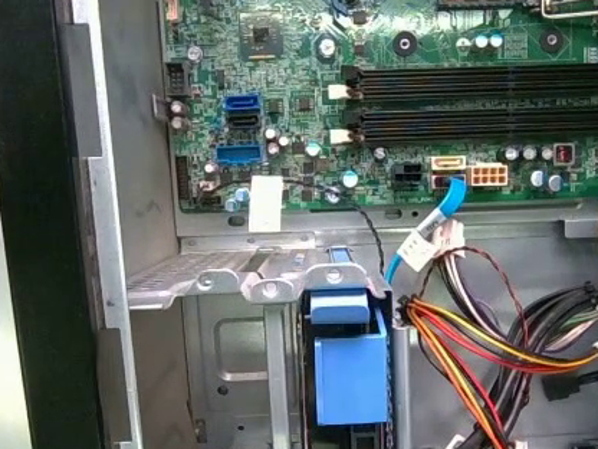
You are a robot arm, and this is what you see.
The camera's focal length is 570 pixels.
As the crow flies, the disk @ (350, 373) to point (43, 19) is 11.9 cm.
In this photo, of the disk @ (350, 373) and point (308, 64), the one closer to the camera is the disk @ (350, 373).
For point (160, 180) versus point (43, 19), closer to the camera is point (43, 19).
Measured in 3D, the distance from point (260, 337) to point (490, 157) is 15.8 cm.
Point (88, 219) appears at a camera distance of 14.9 cm.
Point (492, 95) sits 28.7 cm from the camera.
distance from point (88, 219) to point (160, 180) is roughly 13.7 cm
